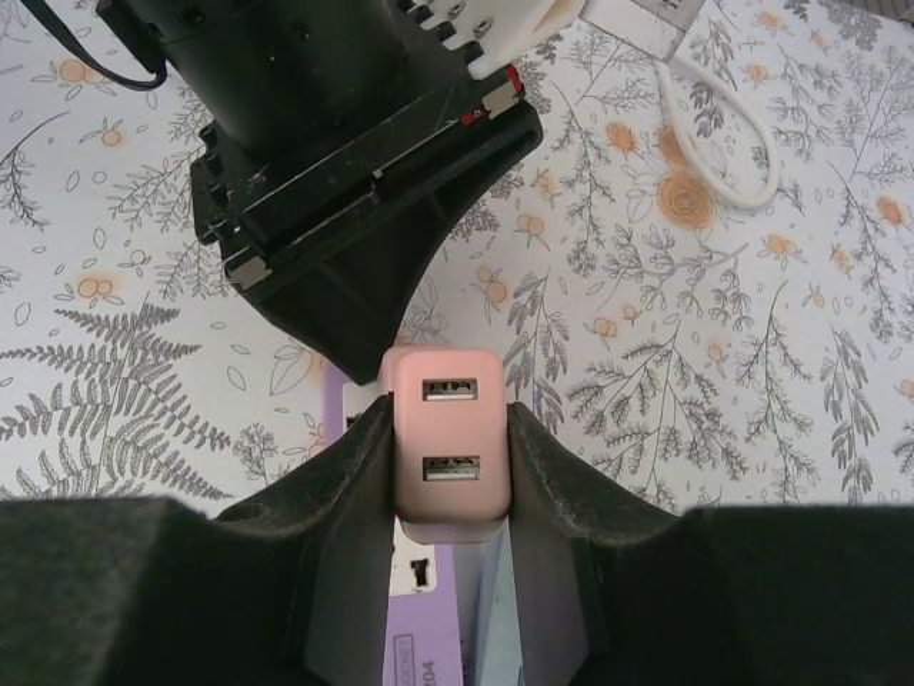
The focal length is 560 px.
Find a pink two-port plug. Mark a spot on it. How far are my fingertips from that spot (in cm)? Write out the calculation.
Where the fingertips would meet: pixel (453, 413), depth: about 14.9 cm
Pink two-port plug: pixel (446, 443), depth: about 12.0 cm
Ahead = object depth - fingertip depth = 12.0 - 14.9 = -2.9 cm
Right of the fingertips: about -0.1 cm
Down from the fingertips: about 0.3 cm
Total distance = sqrt(ahead^2 + right^2 + down^2) = sqrt((-2.9)^2 + (-0.1)^2 + 0.3^2) = 2.9 cm
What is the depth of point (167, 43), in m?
0.130
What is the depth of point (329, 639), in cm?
7.2
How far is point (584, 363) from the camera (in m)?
0.295
